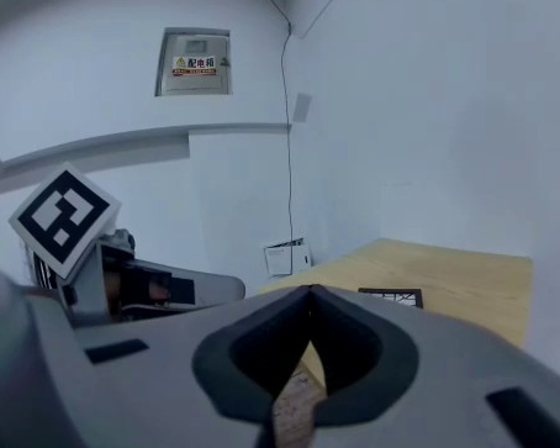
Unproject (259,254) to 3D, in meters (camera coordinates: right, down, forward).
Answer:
(-0.130, 0.196, 1.200)

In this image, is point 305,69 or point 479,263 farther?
point 305,69

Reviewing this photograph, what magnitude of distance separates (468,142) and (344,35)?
0.805 m

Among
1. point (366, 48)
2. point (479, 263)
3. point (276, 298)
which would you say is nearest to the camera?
point (276, 298)

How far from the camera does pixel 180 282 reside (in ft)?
0.461

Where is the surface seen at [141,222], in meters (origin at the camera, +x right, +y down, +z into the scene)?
(-0.835, 0.015, 1.026)

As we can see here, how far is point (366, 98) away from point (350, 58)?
246 mm

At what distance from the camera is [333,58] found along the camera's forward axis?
2.407 ft

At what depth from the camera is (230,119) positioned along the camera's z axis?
38.92 inches

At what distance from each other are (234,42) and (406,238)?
1559 mm

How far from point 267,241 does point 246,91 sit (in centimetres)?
95.5

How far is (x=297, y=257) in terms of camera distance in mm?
1160

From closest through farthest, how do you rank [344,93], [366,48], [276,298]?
[276,298]
[366,48]
[344,93]

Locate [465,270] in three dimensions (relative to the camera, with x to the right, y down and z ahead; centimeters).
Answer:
(48.5, 14.8, 35.4)

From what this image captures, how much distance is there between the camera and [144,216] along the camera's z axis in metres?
1.029

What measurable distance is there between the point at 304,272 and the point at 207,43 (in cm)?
150.5

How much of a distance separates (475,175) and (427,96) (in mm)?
313

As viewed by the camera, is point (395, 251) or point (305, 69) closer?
point (395, 251)

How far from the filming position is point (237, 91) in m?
0.976

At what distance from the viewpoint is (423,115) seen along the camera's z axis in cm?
45.1

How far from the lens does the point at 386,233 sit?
74.8cm

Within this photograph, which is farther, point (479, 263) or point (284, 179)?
point (284, 179)

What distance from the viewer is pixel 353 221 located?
0.932m
